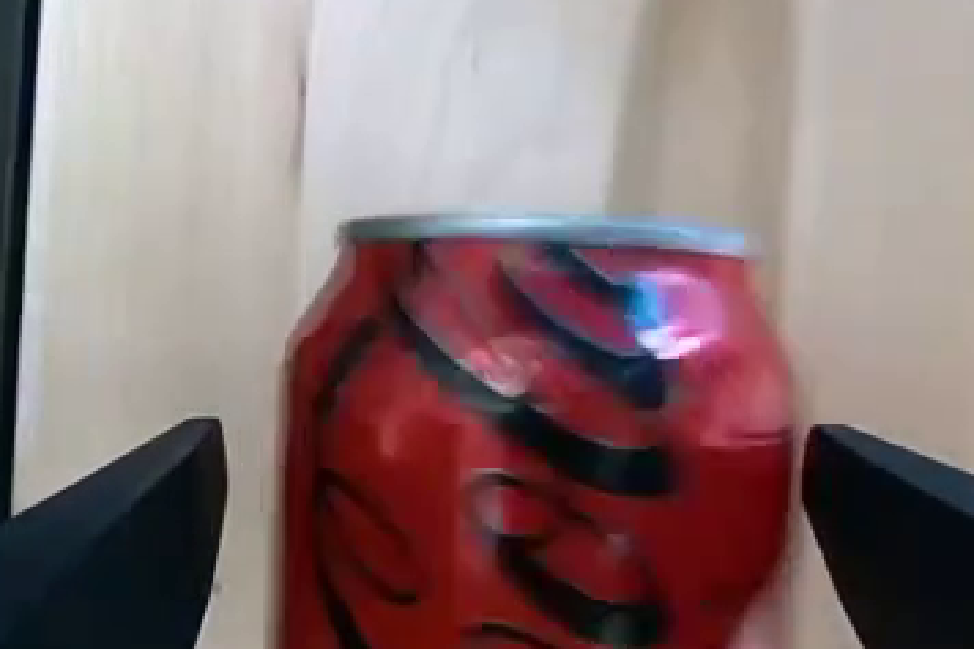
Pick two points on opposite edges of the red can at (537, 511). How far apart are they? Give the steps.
Physical size ~ 5.5 cm
Edge pixels: (284, 500), (789, 522)
Apparent size = sqrt((789 - 284)**2 + (522 - 500)**2) = 505 px
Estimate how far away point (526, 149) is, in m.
0.149
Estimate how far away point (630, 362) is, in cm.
8.8
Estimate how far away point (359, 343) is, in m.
0.094
